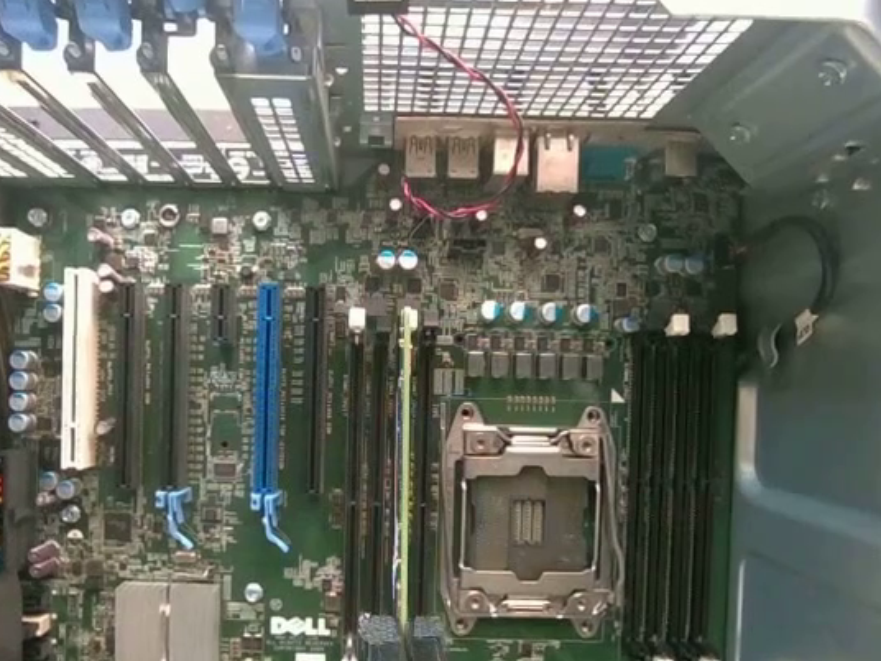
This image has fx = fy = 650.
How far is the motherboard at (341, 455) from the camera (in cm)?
28.8
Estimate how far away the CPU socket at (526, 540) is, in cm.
28.6
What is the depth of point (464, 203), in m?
0.282
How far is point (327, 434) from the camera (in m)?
0.287
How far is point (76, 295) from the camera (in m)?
0.275
